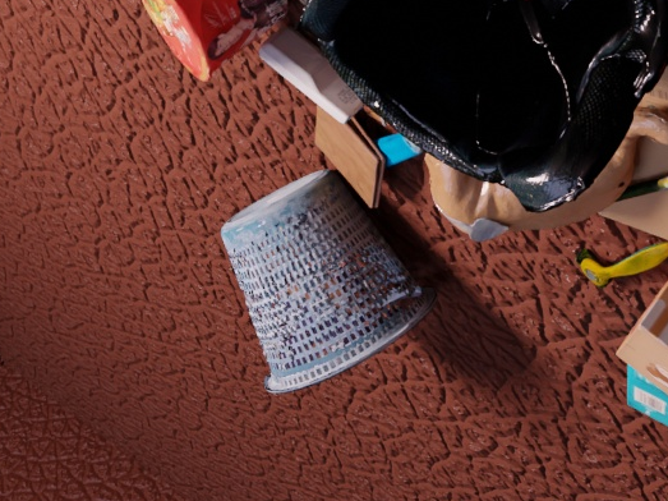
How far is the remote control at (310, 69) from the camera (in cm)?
122.0
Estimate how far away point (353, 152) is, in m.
1.267
